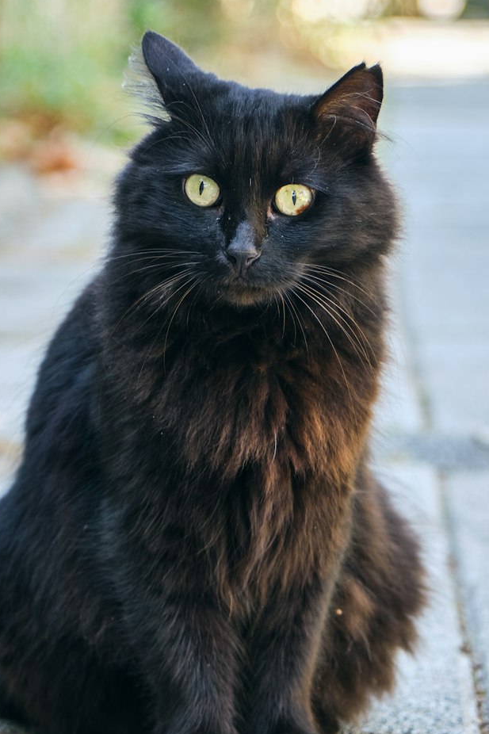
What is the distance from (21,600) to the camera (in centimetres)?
230

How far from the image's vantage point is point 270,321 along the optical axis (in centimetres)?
211

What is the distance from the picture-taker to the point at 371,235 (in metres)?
2.16

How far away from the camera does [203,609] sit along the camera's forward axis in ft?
7.00

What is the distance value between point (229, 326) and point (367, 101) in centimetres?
42

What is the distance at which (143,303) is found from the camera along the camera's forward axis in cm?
213

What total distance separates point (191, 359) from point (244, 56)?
8.40 metres

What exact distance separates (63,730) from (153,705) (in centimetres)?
19

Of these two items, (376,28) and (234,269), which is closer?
(234,269)

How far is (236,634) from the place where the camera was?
2.19 meters

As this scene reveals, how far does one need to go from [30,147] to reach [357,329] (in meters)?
5.40

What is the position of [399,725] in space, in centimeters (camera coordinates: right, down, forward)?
(27, 62, 243)

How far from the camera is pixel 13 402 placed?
4055 millimetres

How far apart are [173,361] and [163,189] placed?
0.27m

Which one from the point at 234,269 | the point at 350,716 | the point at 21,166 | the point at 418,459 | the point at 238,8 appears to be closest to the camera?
the point at 234,269

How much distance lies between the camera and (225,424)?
2068mm

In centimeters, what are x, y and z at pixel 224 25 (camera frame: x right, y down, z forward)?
(-14, -247, 985)

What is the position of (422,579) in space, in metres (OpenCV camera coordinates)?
(0.32, 0.39, 2.53)

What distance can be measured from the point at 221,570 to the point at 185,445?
20cm

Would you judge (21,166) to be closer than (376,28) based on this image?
Yes

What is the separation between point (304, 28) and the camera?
10599 millimetres

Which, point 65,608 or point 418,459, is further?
point 418,459

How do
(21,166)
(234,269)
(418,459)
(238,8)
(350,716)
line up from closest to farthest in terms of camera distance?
(234,269) → (350,716) → (418,459) → (21,166) → (238,8)
